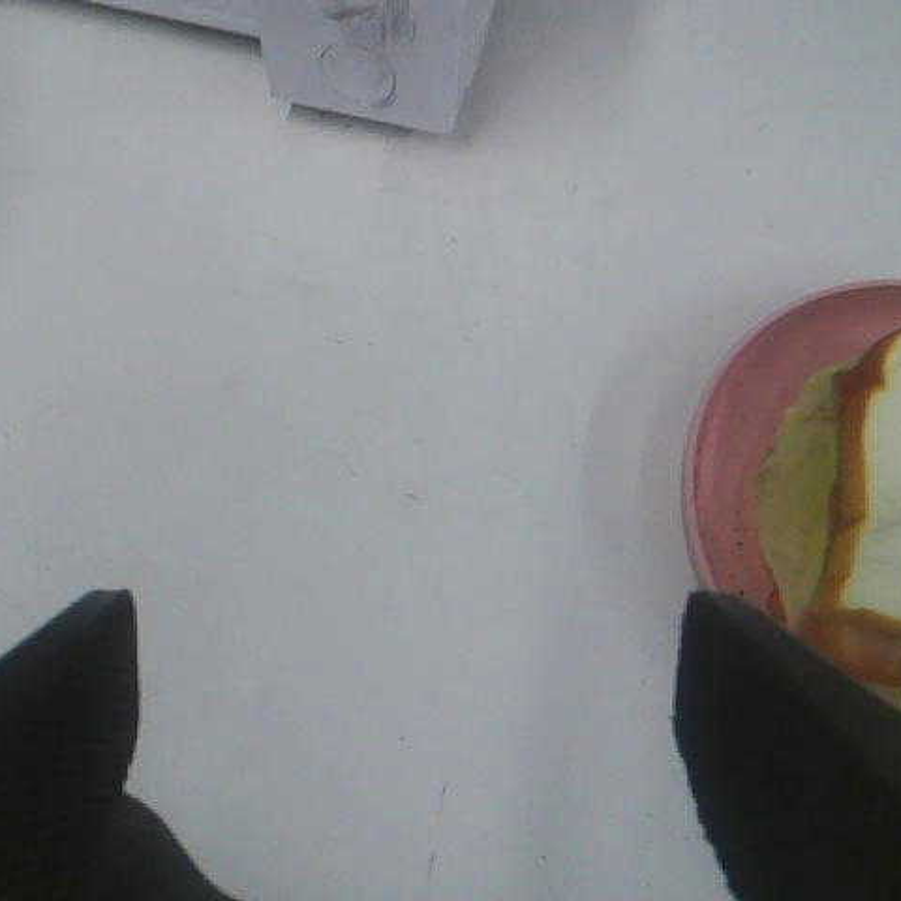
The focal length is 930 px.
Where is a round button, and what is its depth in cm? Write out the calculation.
Position in the image: (357, 70)
Edges: (319, 67), (394, 82)
Apparent size = √((394 − 319)² + (82 − 67)²) = 76 px
Actual size ≈ 3.6 cm
Distance = focal length × actual size ÷ apparent size = 930 × 3.6 ÷ 76 = 44.1 cm
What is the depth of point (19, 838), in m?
0.09
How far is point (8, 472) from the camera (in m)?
0.41
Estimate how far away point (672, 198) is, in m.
0.47
